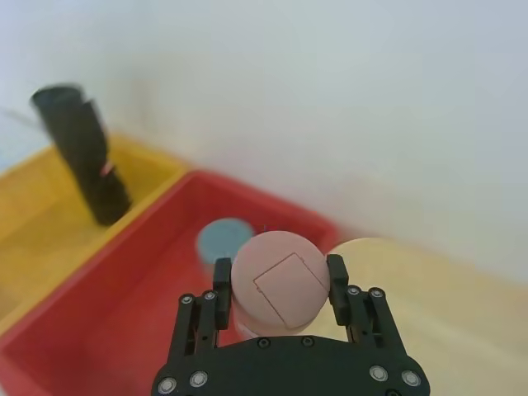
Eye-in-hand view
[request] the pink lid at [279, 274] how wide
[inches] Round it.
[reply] Around 2 in
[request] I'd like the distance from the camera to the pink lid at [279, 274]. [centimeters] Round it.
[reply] Around 16 cm
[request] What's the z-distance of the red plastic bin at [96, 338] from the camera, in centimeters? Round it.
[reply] Around 30 cm
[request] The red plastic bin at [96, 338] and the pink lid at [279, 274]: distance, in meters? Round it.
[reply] Around 0.23 m
